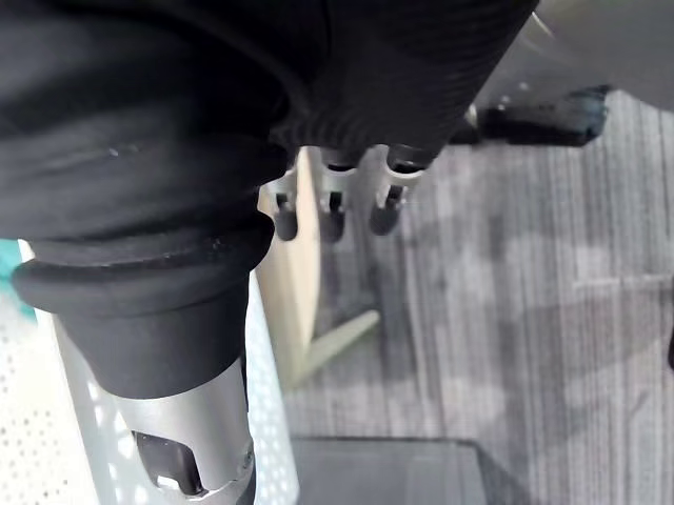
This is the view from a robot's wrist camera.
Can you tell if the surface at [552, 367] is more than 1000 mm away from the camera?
no
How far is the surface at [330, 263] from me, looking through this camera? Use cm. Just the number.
67.2
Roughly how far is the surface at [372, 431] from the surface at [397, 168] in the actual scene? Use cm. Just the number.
66.4
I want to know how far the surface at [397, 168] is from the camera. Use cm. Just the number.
13.1
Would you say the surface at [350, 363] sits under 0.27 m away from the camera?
no
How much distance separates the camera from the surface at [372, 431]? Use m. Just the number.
0.666
